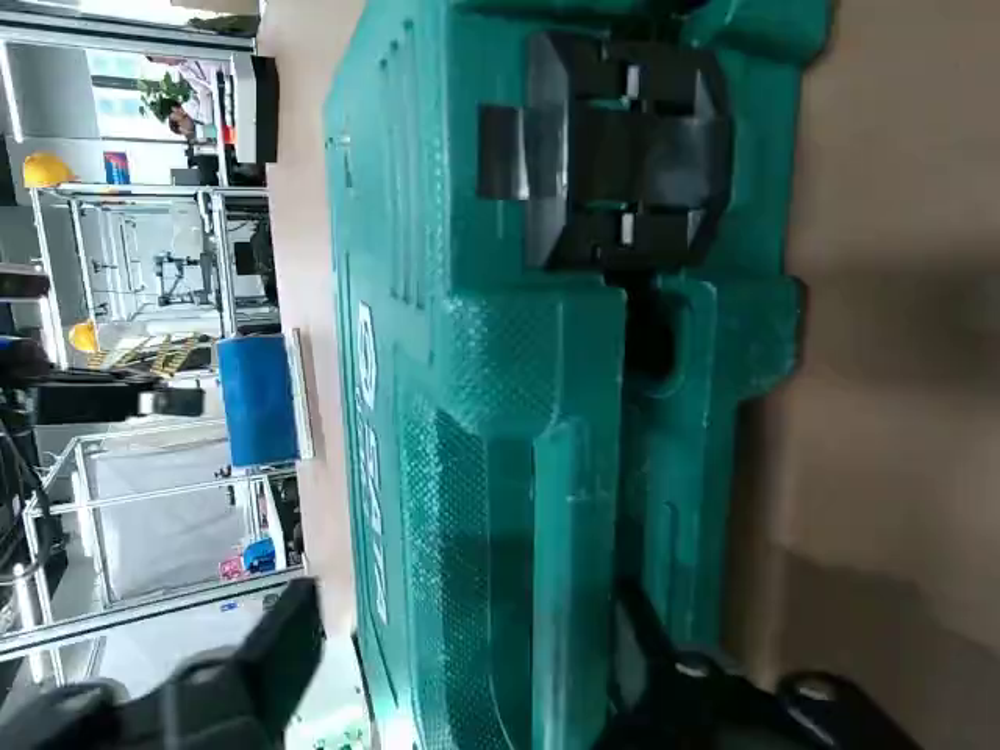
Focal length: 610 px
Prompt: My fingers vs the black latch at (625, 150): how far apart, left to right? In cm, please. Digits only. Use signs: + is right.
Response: 3.4

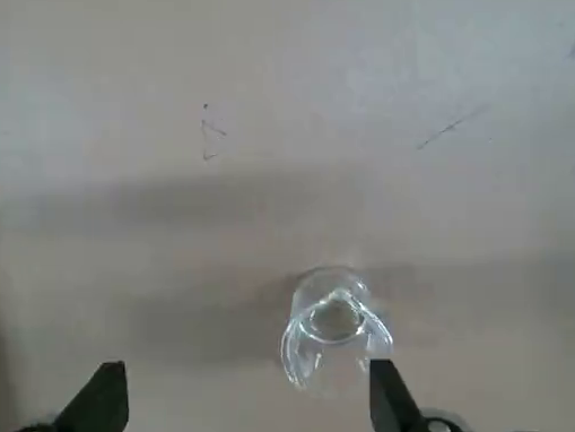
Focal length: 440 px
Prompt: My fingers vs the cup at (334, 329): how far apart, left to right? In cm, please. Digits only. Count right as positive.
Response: 4.3

